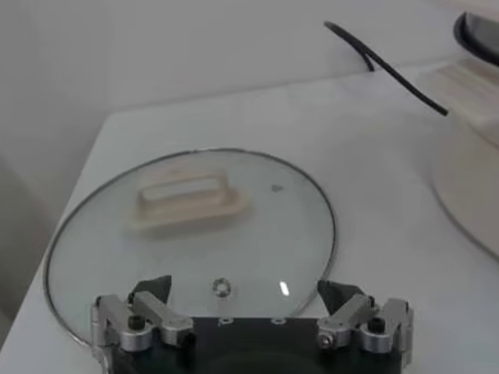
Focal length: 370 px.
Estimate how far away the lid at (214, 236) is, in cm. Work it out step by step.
Actual span: about 28.0 cm
Endpoints: (46, 258), (334, 221)
Span in pixels = sqrt((334 - 46)^2 + (258 - 221)^2) = 290 px
Distance from the camera = focal length * actual span / span in pixels = 370 * 28.0 / 290 = 35.7 cm
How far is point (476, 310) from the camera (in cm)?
26.3
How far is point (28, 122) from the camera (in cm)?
61.1
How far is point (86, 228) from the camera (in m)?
0.378
